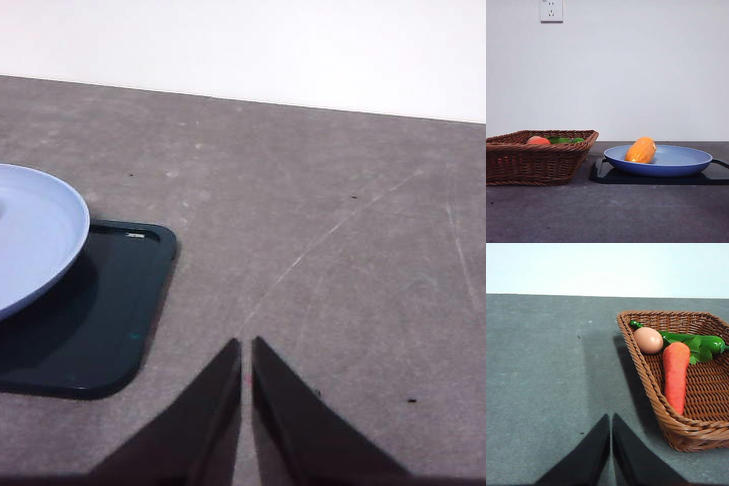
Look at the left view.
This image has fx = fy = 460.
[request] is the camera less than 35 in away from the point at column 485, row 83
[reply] yes
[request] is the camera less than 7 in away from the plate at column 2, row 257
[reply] no
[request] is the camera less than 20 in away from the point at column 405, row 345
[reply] yes
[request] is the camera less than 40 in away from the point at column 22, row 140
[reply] yes
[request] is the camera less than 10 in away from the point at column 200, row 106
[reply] no
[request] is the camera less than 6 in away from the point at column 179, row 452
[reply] yes
